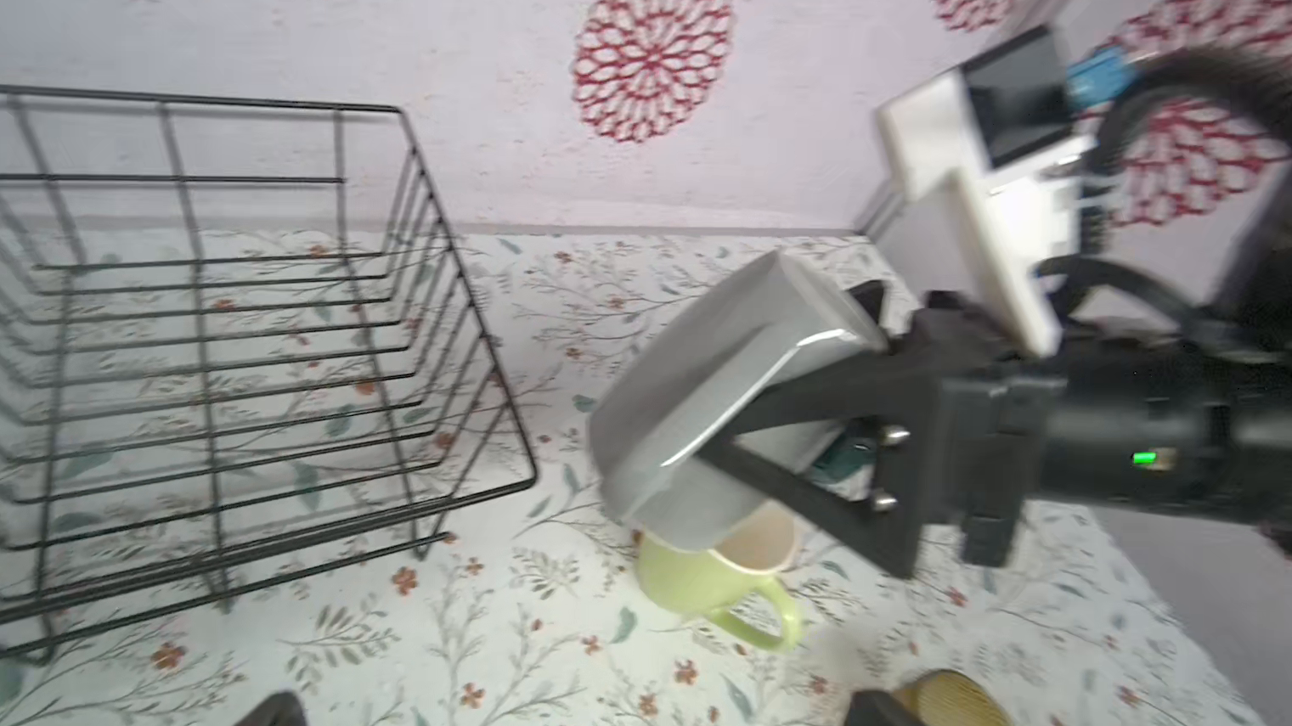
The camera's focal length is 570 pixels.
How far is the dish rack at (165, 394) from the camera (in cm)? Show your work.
Real span ≈ 36.9 cm
Edge pixels: (176, 96), (176, 611)
Span in the image = 611 − 96 = 515 px
Depth = focal length × real span / span in the image = 570 × 36.9 / 515 = 40.8 cm
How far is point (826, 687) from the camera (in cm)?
41.7
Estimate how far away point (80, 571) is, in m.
0.322
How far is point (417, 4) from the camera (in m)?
0.456
